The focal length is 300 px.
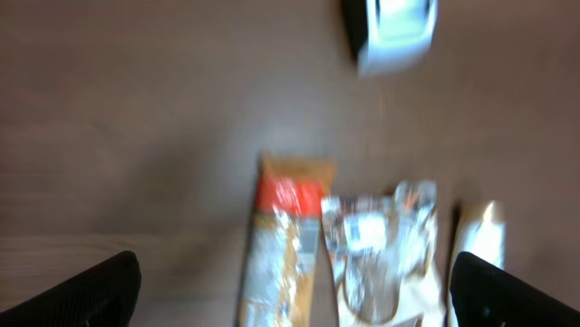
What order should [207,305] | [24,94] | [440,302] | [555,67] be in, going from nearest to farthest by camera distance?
[207,305] → [24,94] → [440,302] → [555,67]

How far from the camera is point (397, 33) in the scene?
0.333 m

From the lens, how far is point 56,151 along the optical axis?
0.317 metres

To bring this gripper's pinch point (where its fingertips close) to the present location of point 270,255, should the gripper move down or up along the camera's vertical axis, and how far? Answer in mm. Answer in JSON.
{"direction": "down", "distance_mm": 67}

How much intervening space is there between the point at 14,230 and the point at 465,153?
56.0cm

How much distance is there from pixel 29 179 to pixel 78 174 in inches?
1.85

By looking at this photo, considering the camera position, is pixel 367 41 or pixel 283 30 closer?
pixel 367 41

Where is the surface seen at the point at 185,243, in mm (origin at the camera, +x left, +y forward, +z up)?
(124, 342, -92)

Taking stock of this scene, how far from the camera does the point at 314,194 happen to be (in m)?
0.339

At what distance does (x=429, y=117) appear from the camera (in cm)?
41.0

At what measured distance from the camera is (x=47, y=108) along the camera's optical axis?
12.43 inches

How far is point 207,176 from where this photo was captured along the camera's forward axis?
0.348 metres

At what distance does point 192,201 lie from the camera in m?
0.344

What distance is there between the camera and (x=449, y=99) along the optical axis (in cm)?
41.7

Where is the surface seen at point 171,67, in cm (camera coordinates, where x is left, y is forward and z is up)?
(14.1, 34.3, 11.3)

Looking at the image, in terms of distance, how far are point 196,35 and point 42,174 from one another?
0.229m

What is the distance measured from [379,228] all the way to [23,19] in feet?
1.512

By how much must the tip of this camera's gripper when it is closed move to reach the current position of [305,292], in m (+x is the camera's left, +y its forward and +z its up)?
(-0.017, 0.248, -0.115)

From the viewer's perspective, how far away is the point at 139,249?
1.087 ft

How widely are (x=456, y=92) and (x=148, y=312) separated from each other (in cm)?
49.1

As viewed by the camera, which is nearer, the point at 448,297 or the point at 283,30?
the point at 283,30

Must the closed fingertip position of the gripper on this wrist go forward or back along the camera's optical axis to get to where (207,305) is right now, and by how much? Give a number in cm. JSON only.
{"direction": "back", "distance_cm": 2.5}

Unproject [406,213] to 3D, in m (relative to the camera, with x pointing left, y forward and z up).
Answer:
(-0.144, 0.370, -0.062)

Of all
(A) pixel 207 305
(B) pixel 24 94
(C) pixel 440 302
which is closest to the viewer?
(A) pixel 207 305

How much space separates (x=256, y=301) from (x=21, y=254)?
254 millimetres

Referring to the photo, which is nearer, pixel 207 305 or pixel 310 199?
pixel 207 305

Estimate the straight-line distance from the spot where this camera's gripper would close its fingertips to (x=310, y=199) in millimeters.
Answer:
244
